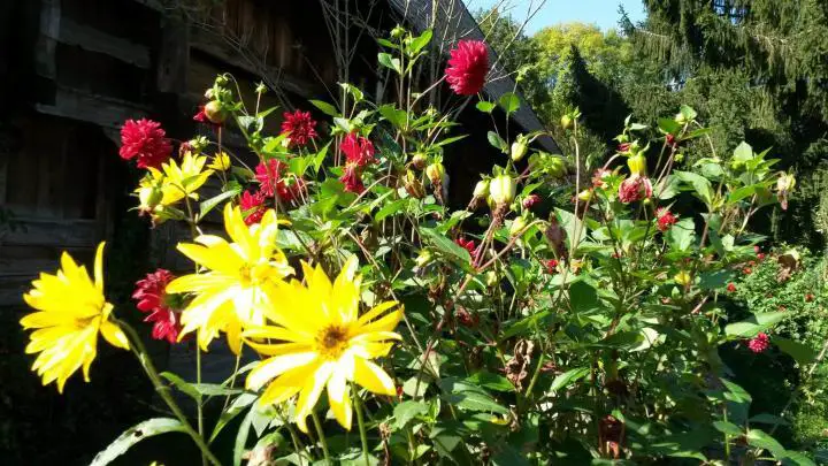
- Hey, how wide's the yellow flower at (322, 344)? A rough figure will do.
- Width-wise, the yellow flower at (322, 344) comes in at 9 cm.
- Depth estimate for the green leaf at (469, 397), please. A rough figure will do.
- The camera depth at the green leaf at (469, 397) is 87 cm.
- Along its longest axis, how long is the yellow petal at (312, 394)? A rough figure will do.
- A ruler laid along the yellow petal at (312, 394) would read about 5 cm.
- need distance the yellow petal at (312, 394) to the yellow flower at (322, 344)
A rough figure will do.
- The 3D distance between the yellow petal at (312, 394) and the yellow flower at (322, 344) comes to 3 cm.
